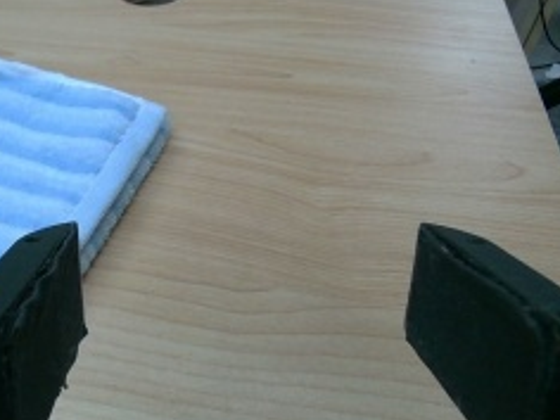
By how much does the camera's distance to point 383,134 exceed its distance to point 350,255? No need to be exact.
57 millimeters
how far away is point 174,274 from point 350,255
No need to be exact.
71 millimeters
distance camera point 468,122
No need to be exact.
284 millimeters
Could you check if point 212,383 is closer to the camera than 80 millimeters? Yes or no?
no
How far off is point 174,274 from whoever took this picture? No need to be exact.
199 millimeters
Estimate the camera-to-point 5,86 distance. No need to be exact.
239 millimeters
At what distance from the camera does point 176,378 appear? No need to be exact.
170 millimeters
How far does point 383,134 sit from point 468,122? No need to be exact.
46 millimeters
